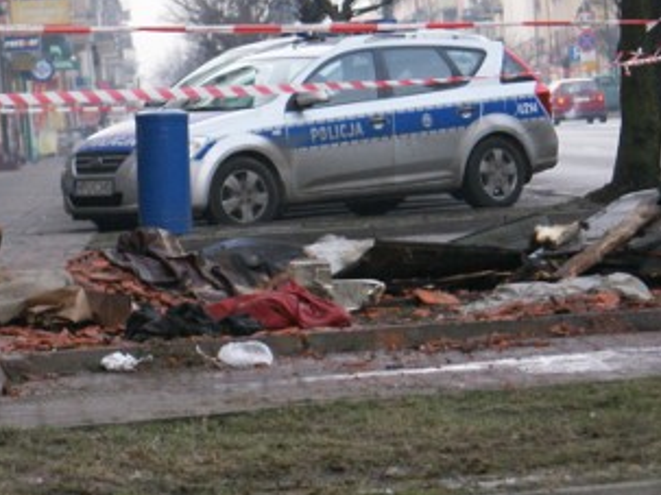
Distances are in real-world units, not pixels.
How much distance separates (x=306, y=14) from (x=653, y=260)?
3450cm

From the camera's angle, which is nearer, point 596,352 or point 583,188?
point 596,352

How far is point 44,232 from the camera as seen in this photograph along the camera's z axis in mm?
22254

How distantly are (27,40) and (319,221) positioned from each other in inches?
1968

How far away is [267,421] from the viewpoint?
820cm

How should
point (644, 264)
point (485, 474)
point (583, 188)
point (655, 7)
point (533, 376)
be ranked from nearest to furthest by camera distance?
point (485, 474), point (533, 376), point (644, 264), point (655, 7), point (583, 188)

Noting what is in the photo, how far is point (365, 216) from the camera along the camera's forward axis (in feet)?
72.5

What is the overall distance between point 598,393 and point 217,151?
12732 mm

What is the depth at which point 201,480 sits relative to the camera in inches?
274

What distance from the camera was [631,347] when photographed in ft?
34.9

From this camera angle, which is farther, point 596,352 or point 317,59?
point 317,59

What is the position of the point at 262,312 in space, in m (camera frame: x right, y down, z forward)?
(-0.35, 0.34, 11.60)

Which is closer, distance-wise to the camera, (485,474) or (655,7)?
(485,474)

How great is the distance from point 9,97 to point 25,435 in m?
11.7

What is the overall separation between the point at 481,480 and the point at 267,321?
4877 mm

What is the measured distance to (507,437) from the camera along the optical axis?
754 centimetres

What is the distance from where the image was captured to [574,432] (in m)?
7.55

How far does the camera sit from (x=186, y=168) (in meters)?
18.4

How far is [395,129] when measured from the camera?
859 inches

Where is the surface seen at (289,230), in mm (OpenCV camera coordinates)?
(-357, -150, 19454)

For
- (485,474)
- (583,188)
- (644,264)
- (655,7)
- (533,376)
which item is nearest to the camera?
(485,474)

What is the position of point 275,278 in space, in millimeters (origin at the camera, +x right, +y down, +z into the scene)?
(-322, 180, 13329)

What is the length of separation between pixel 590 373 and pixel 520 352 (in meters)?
1.12
